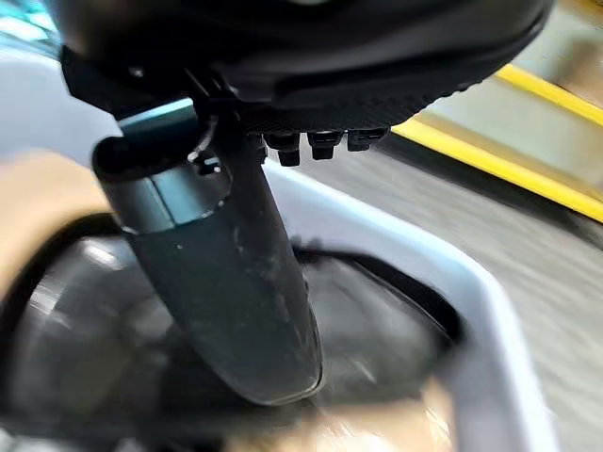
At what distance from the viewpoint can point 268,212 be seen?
2.52 inches

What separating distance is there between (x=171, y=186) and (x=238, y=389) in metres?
0.063

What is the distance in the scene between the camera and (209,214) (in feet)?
0.173

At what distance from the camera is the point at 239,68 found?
0.047 metres

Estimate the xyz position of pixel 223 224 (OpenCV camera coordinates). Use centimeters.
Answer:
(-1.5, -0.2, 5.5)

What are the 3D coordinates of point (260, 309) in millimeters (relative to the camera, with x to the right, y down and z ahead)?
(-10, 18, 67)

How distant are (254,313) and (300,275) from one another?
1.9cm

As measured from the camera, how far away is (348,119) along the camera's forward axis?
0.062 metres

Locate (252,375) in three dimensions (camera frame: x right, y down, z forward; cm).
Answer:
(-1.4, 3.9, 7.8)

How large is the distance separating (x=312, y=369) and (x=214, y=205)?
0.200ft

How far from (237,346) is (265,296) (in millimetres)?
17

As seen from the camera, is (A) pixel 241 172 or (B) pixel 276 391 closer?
(A) pixel 241 172

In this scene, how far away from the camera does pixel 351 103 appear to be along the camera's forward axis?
0.056m

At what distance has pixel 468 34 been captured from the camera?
0.141 ft

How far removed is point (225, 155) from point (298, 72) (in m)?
0.019

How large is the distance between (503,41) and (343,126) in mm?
31

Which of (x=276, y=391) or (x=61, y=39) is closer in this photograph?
(x=61, y=39)

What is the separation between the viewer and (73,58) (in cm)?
4.7

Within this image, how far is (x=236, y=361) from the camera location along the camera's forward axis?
0.244 ft

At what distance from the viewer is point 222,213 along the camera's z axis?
54mm

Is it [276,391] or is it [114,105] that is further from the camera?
[276,391]
